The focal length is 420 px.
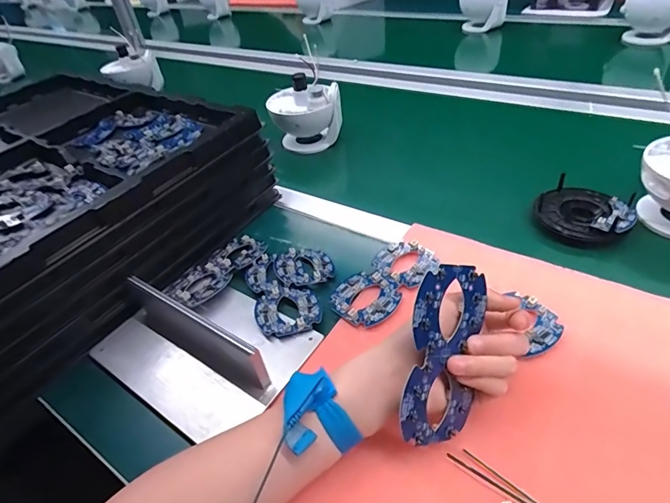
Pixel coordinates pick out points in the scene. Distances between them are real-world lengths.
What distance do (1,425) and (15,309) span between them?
0.118 m

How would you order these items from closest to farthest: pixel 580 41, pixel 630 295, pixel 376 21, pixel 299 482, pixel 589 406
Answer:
pixel 299 482 < pixel 589 406 < pixel 630 295 < pixel 580 41 < pixel 376 21

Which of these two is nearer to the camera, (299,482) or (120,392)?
(299,482)

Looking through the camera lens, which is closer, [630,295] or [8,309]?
[8,309]

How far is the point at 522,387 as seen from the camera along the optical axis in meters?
0.339

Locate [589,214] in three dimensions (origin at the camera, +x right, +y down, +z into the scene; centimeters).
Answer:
(30.2, -4.4, 49.9)

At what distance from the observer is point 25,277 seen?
362 mm

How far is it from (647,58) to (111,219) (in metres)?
1.147

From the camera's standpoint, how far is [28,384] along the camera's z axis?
0.393 meters

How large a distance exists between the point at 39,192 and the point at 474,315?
0.470 m

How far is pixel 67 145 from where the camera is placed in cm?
56.5

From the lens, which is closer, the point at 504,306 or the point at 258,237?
the point at 504,306

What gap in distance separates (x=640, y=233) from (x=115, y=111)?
704 millimetres

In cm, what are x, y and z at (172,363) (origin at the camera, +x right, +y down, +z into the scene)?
(-15.7, 10.8, 40.3)

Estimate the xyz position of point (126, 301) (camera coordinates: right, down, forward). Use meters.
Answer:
(-0.224, 0.054, 0.448)

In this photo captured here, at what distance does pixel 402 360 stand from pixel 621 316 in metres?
0.224

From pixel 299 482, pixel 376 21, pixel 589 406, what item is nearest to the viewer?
pixel 299 482

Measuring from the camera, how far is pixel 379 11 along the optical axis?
60.05 inches

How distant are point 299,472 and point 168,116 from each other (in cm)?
50.8

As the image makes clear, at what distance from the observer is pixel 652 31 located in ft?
2.976

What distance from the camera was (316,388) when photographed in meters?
0.286

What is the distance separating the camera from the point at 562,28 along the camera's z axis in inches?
46.32

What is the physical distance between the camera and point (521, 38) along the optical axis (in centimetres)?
123.5
